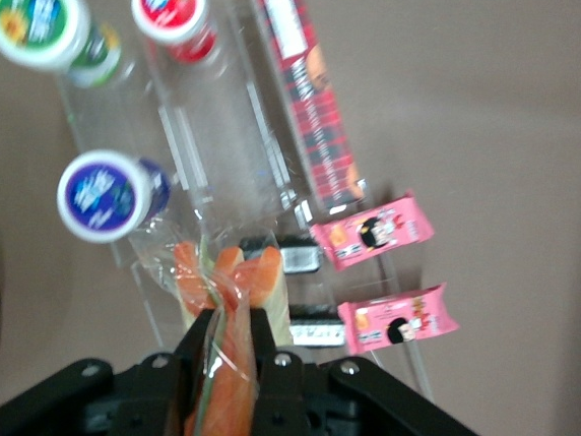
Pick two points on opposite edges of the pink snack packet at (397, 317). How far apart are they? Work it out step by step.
True size ≈ 5.0 cm
Edge pixels: (393, 296), (403, 342)
Apparent size = sqrt((403 - 393)^2 + (342 - 296)^2) = 47 px
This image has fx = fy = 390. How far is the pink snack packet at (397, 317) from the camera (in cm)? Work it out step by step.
Depth = focal length * true size / apparent size = 390 * 5.0 / 47 = 41.5 cm
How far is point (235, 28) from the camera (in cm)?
45.4
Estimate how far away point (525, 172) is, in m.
0.48
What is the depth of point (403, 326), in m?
0.42
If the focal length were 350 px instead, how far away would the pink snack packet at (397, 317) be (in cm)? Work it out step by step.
Depth = focal length * true size / apparent size = 350 * 5.0 / 47 = 37.2 cm
